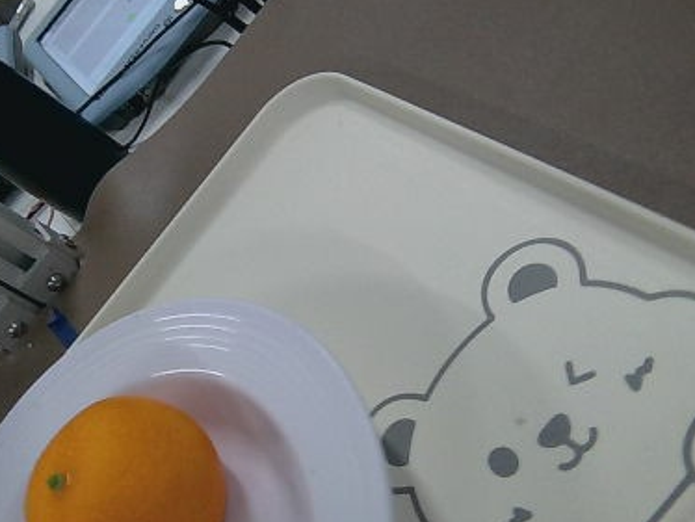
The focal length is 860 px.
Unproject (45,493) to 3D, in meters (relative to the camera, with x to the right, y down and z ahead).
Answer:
(-0.099, 0.076, 0.270)

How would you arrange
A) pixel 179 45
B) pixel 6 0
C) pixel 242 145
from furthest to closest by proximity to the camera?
pixel 6 0 > pixel 179 45 > pixel 242 145

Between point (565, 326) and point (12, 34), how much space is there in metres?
0.738

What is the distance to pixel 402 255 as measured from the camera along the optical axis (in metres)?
0.335

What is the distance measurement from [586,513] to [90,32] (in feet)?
2.024

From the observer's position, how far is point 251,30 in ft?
1.536

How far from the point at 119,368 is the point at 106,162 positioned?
0.245 meters

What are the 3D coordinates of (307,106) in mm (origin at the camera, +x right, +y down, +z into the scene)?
(-19, -73, 407)

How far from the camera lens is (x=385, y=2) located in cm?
41.5

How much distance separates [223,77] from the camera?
461mm

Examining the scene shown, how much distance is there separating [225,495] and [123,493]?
45mm

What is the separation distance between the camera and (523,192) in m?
0.320

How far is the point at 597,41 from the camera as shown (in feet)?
1.099

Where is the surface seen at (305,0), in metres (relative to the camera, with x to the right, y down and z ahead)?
(-0.022, -0.136, 0.453)

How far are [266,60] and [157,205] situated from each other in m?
0.094

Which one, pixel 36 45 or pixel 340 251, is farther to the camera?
pixel 36 45

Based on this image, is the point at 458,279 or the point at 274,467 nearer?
the point at 274,467

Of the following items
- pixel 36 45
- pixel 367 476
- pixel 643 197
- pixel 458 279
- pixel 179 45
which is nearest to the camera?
pixel 367 476

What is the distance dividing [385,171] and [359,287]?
0.053 metres

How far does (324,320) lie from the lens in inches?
13.42

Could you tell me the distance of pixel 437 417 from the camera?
0.964 ft

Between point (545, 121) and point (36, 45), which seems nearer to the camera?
point (545, 121)

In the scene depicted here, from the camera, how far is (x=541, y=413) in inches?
10.84
